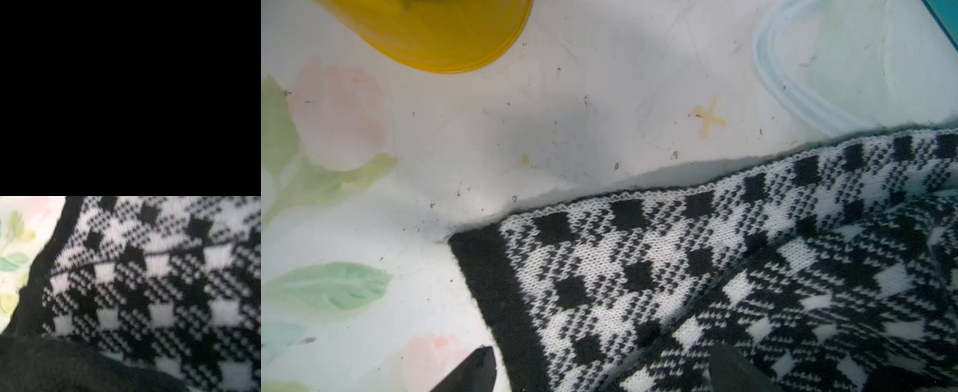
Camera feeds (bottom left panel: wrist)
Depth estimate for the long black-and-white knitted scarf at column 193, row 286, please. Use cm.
Close to 18.2 cm.
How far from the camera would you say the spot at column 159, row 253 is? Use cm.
Its depth is about 19.2 cm.
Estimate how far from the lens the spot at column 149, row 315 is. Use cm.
It's roughly 18.1 cm from the lens.
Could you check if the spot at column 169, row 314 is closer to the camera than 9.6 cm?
no
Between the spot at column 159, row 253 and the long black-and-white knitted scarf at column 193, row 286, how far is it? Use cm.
Somewhere around 3.5 cm.
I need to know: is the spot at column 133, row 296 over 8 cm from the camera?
yes
